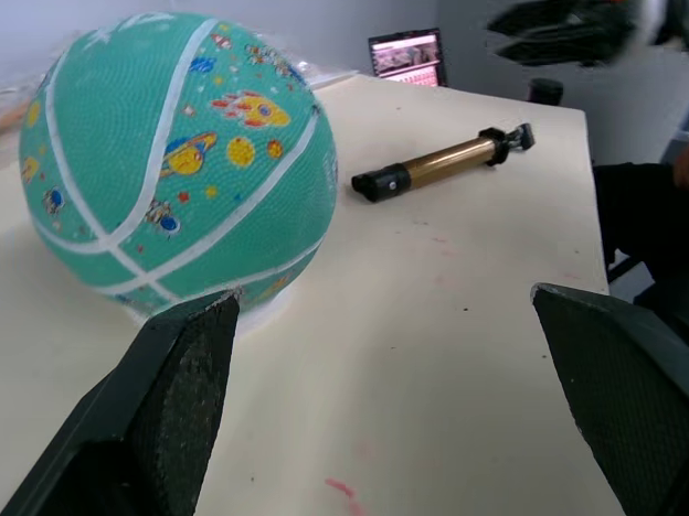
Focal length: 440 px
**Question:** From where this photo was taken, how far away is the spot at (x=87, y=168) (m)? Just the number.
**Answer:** 0.174

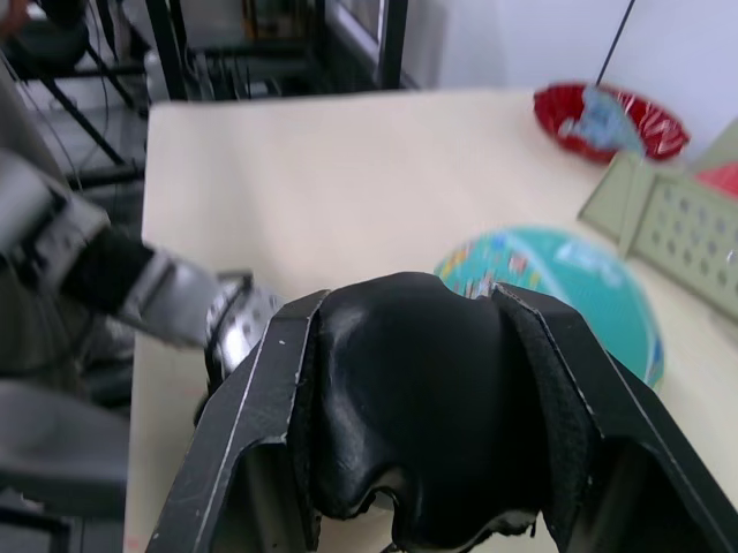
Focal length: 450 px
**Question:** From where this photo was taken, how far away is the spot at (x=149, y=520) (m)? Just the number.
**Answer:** 0.306

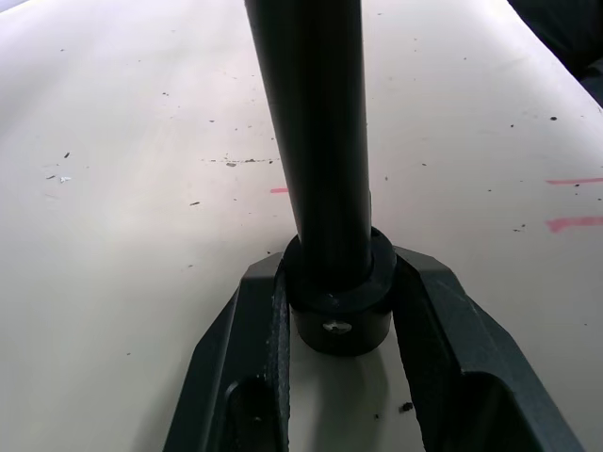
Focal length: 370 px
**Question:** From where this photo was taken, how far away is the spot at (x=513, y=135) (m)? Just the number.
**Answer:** 0.146

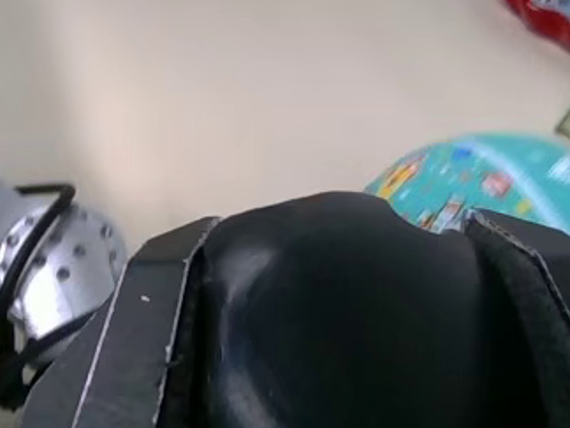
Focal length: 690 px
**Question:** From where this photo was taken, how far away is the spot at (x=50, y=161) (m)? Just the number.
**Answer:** 0.475

